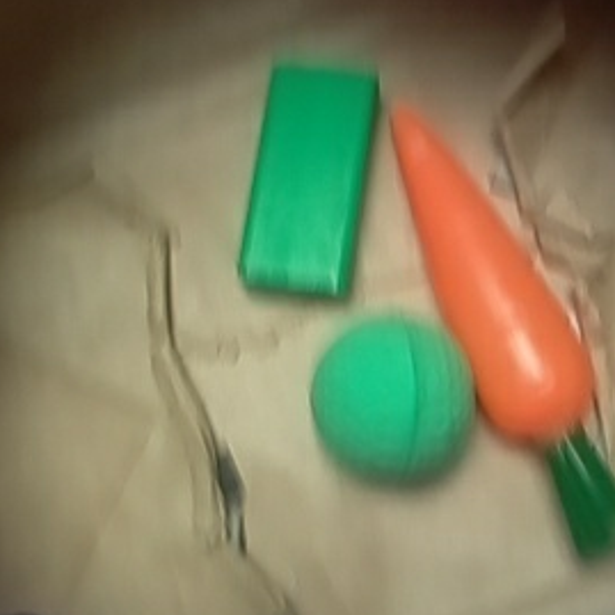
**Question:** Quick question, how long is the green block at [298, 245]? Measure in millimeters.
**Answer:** around 63mm

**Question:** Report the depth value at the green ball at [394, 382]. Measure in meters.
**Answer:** around 0.174m

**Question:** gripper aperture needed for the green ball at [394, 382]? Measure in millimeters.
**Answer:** around 39mm

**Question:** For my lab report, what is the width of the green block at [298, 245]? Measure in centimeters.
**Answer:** around 3.0cm

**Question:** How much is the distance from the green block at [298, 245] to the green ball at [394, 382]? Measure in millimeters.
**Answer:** around 49mm

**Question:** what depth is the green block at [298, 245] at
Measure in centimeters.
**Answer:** around 19.6cm

